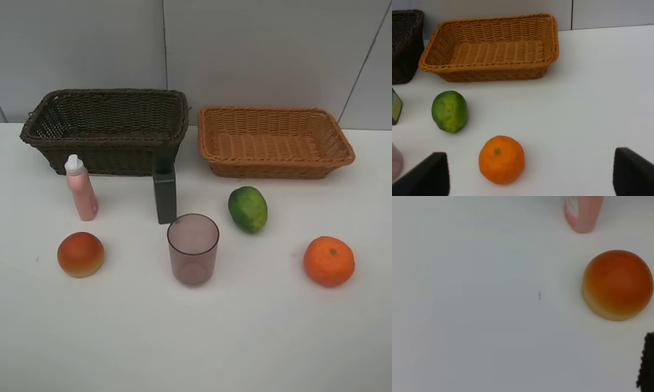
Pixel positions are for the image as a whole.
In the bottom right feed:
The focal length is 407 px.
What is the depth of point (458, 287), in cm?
43.7
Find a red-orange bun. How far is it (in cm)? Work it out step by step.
Location: (618, 284)
Edges: (582, 285), (653, 285)
Span in pixels = 653 - 582 = 71 px
Physical span ≈ 6.6 cm
Depth = focal length * physical span / span in pixels = 407 * 6.6 / 71 = 37.8 cm
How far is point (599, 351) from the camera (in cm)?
39.8
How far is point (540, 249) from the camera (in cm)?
46.7
